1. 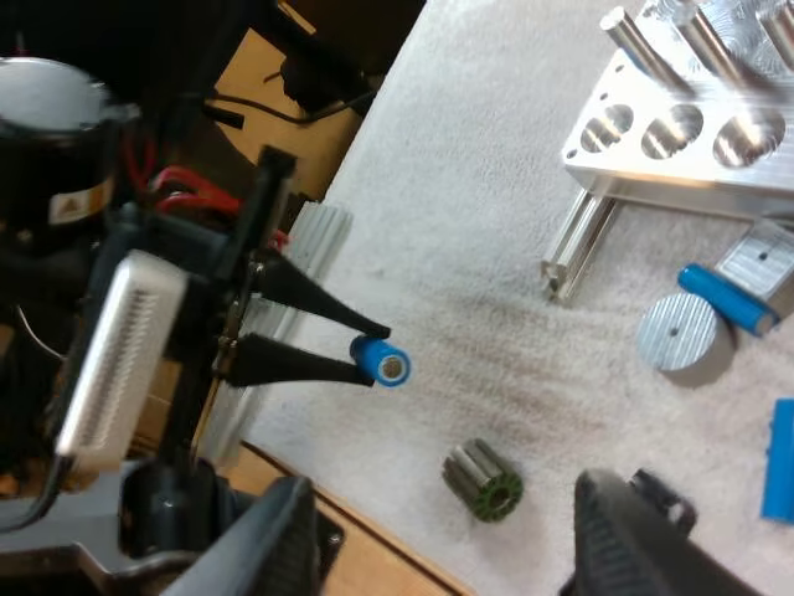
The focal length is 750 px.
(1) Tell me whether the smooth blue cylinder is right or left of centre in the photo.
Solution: right
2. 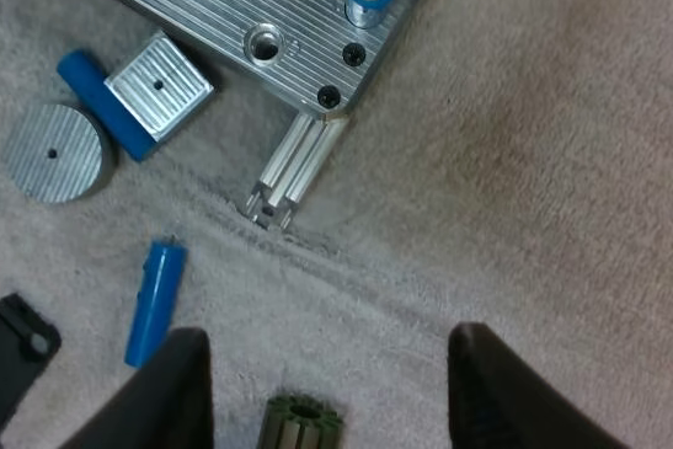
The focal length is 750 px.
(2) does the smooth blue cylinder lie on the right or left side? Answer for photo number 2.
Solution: left
